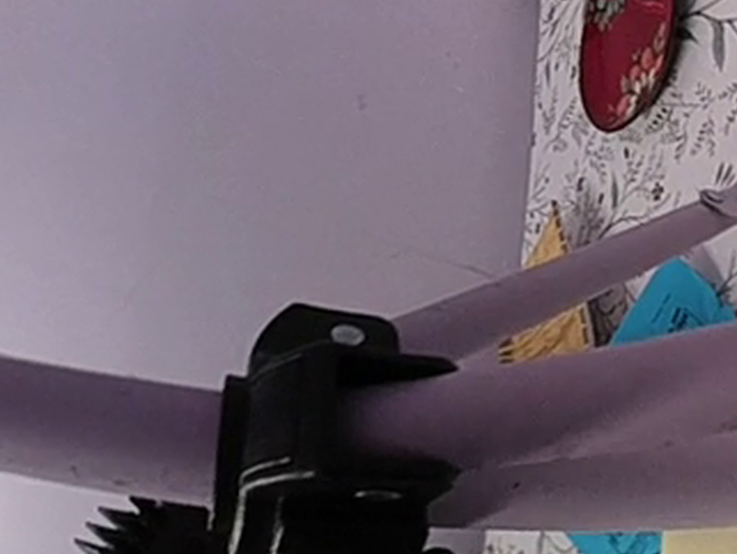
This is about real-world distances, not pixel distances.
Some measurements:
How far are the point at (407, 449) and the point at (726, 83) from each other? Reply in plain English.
The point at (407, 449) and the point at (726, 83) sit about 0.429 meters from each other.
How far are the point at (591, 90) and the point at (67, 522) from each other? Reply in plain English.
The point at (591, 90) and the point at (67, 522) sit about 0.658 meters from each other.
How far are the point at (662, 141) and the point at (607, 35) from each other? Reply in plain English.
The point at (662, 141) and the point at (607, 35) sit about 0.130 meters from each other.
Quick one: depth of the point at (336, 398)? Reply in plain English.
The point at (336, 398) sits 0.097 meters from the camera.
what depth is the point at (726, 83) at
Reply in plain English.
The range from the camera to the point at (726, 83) is 0.439 meters.
